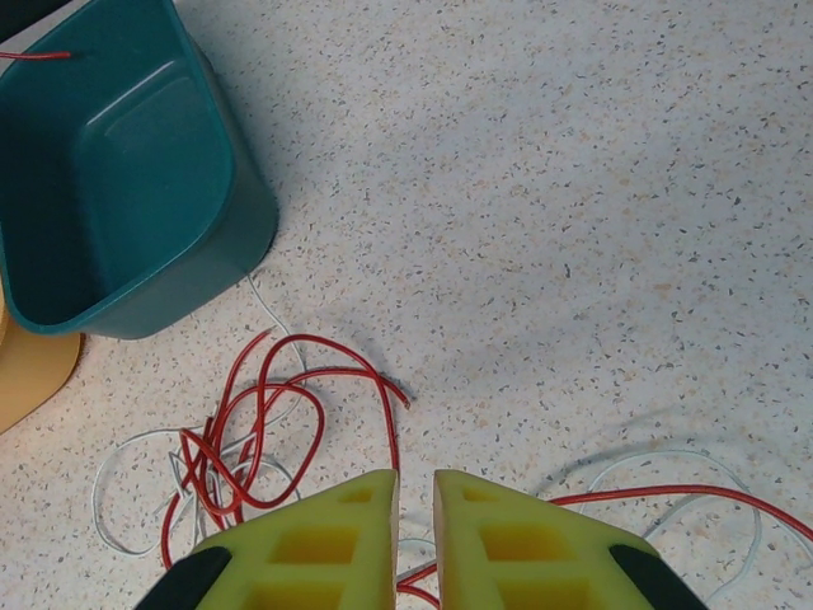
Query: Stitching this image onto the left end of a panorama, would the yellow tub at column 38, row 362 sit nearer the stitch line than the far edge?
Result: no
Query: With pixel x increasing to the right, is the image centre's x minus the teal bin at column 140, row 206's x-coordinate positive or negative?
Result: positive
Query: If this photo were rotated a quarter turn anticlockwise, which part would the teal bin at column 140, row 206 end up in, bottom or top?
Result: bottom
